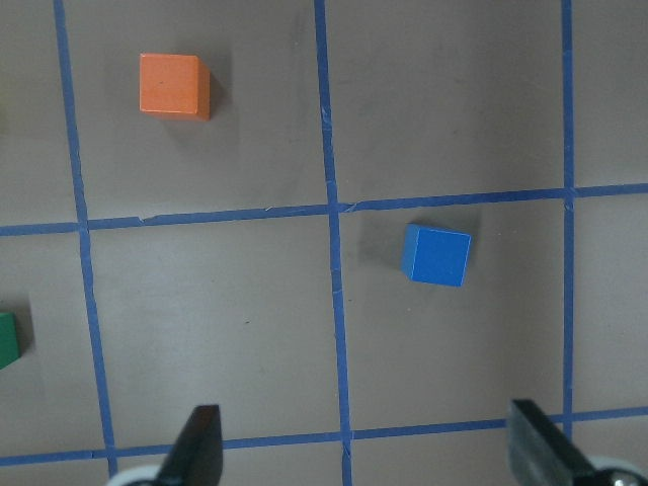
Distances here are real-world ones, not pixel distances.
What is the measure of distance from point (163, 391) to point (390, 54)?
1.320ft

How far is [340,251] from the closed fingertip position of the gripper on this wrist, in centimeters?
31.2

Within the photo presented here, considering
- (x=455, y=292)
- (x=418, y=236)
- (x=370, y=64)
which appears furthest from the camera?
(x=455, y=292)

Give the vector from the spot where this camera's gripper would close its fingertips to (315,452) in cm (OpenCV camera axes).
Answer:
(-2.3, 16.2, 33.3)

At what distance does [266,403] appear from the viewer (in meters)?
0.48

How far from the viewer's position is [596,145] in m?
0.46

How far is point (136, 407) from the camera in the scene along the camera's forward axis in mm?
481

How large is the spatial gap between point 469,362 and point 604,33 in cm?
34.9

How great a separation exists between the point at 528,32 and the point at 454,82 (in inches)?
3.31

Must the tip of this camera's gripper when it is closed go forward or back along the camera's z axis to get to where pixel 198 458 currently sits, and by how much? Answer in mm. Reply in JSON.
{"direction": "back", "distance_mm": 38}

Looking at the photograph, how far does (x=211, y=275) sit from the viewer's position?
467mm

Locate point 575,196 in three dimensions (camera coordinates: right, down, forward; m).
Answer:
(0.248, -0.046, 0.469)

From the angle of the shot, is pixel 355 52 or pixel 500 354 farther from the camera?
pixel 500 354

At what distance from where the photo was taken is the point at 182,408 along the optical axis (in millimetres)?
483

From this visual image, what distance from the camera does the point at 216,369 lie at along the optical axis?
0.48 m

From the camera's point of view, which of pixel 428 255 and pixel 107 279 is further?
pixel 107 279

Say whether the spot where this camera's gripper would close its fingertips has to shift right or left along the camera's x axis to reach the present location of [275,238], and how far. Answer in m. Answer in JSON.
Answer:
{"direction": "left", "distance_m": 0.061}

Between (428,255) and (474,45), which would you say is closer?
(428,255)

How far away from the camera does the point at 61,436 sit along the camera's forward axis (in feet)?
1.58

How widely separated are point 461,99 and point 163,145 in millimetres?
289

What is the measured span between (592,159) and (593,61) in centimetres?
9.4

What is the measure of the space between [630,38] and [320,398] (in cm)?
46.8

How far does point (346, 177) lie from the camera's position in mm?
460

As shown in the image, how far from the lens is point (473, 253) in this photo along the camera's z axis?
1.551 ft

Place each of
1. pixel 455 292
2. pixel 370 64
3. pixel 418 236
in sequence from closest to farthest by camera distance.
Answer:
pixel 418 236 → pixel 370 64 → pixel 455 292

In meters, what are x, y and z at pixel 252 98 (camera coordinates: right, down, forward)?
(-0.070, -0.137, 0.448)

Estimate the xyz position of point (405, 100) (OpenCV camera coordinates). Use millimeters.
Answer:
(76, -137, 453)
